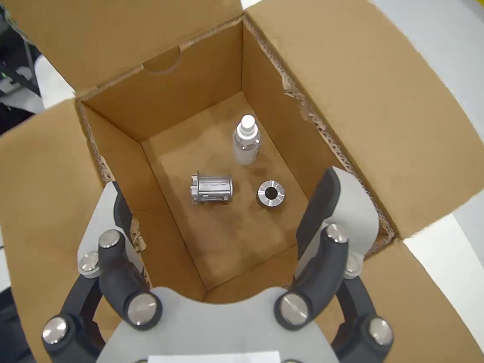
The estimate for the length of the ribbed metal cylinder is 2.5 in.
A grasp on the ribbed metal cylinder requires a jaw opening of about 1.5 in.
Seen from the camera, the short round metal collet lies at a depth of 12.3 in.
